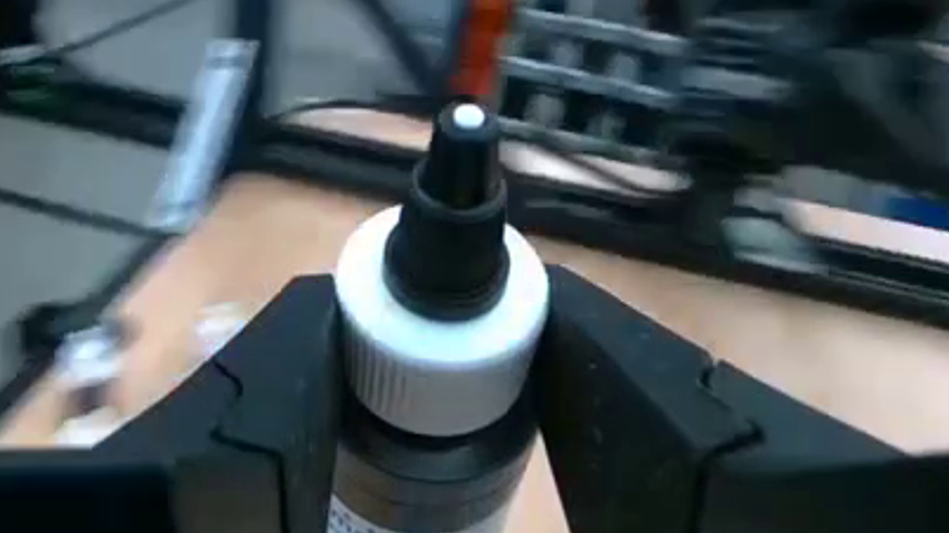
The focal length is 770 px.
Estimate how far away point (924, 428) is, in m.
0.441
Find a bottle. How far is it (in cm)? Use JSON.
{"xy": [442, 288], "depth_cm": 8.9}
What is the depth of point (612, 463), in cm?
7.8
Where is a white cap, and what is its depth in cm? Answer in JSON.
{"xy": [437, 371], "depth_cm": 8.8}
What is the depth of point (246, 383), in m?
0.070
